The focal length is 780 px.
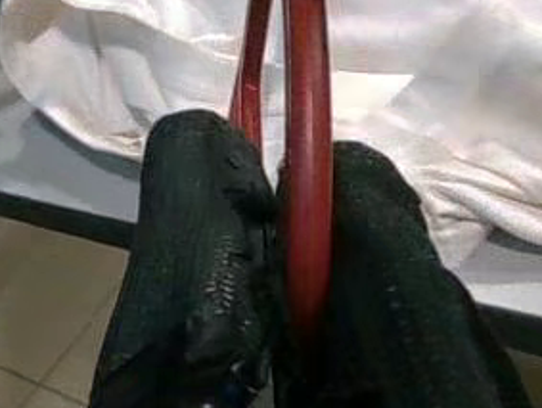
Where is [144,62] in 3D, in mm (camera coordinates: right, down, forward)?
(-53, -59, 319)

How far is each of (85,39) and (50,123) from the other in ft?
0.177

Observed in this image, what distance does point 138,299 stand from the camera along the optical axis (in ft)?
0.213

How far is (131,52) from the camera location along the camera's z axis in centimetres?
32.1

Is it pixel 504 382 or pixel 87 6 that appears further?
pixel 87 6

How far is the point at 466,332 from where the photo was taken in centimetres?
6.6

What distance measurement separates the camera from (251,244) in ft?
0.230

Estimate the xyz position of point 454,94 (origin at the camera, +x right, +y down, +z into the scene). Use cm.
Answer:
(6.2, -3.7, 26.7)

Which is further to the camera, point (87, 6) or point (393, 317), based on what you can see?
point (87, 6)

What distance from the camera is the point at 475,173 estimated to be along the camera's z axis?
0.253 m

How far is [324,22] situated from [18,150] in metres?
0.302

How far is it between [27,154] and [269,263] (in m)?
0.302

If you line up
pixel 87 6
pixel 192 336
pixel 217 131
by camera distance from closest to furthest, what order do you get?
1. pixel 192 336
2. pixel 217 131
3. pixel 87 6

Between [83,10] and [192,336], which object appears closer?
[192,336]

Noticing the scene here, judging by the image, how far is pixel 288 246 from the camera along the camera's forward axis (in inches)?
2.72

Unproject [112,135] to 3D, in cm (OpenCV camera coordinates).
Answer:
(-6.5, -2.8, 31.2)

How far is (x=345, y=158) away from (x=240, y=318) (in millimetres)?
26

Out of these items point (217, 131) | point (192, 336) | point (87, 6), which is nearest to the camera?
point (192, 336)

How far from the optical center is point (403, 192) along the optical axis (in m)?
0.080

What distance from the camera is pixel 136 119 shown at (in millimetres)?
313

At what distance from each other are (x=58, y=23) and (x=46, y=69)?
0.021m

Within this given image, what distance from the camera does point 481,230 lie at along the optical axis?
0.814 ft
